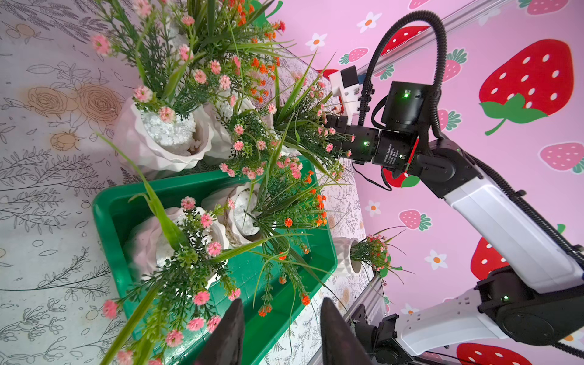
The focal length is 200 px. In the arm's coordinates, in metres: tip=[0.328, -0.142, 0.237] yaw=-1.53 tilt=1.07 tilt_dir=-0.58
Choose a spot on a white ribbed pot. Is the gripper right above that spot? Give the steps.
White ribbed pot: at (147, 248)
Going straight down, the gripper lands at: (209, 290)
Offset right in the picture ~ -0.022 m
Offset up in the picture ~ 0.029 m
Picture right, in the arm's axes = (cos(yaw), sin(yaw)) = (cos(-1.53), sin(-1.53)) = (0.041, -0.999)
Picture up, in the arm's axes = (-sin(yaw), cos(yaw)) = (0.999, 0.041)
Move = offset right * picture right + offset up * picture up = -0.022 * (0.041, -0.999) + 0.029 * (0.999, 0.041) = (0.028, 0.023) m
New position = tip + move = (0.328, -0.142) + (0.028, 0.023) = (0.356, -0.119) m
Length of the move = sqrt(0.028**2 + 0.023**2) = 0.036 m
Lined up (within 0.02 m)? 0.036 >= 0.02, so no
